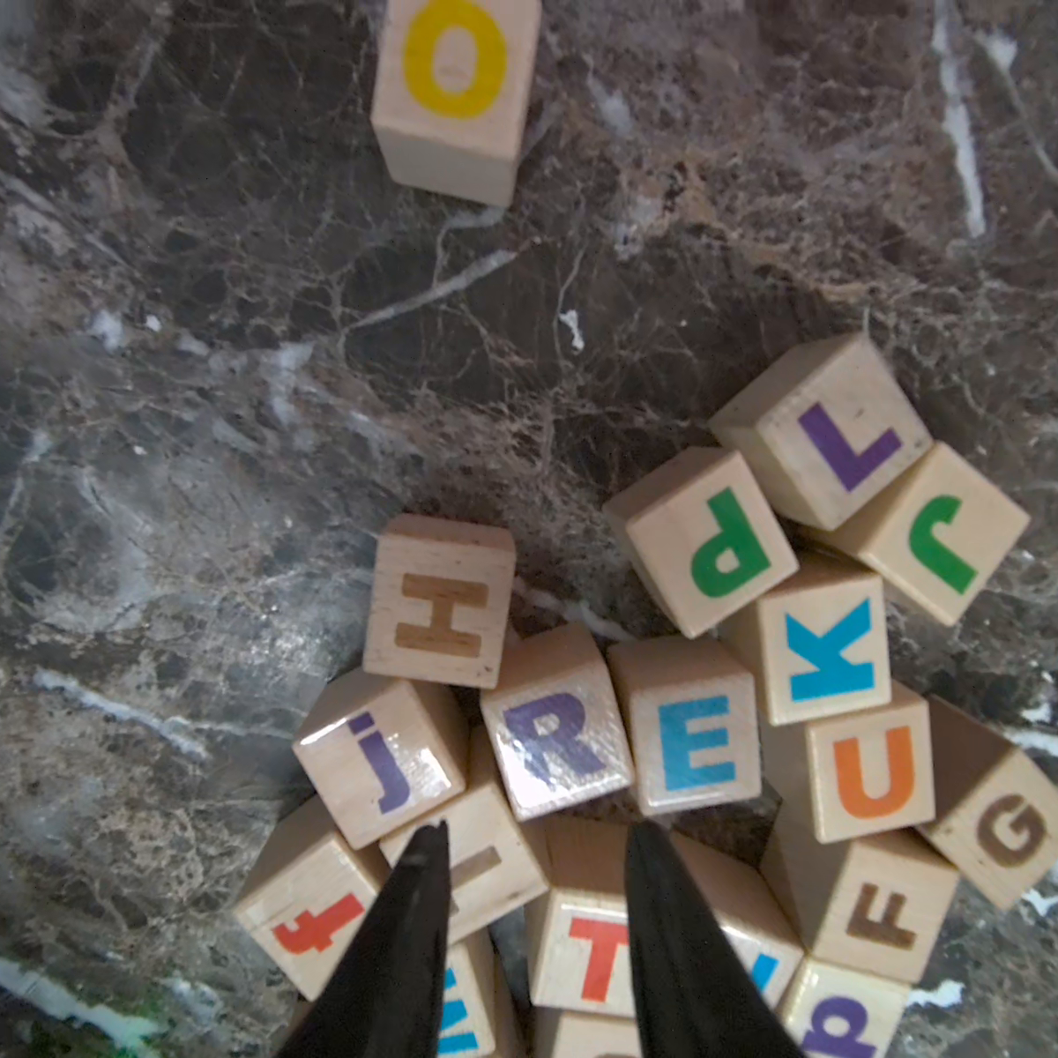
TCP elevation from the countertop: 0.07 metres.
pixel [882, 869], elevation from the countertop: 0.03 metres.
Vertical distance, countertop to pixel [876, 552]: 0.03 metres.
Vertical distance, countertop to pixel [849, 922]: 0.03 metres.
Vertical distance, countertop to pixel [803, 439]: 0.03 metres.
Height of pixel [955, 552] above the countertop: 0.03 metres.
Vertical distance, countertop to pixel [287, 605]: 0.00 metres.
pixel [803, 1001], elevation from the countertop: 0.03 metres.
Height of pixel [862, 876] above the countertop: 0.03 metres.
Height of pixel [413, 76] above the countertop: 0.03 metres.
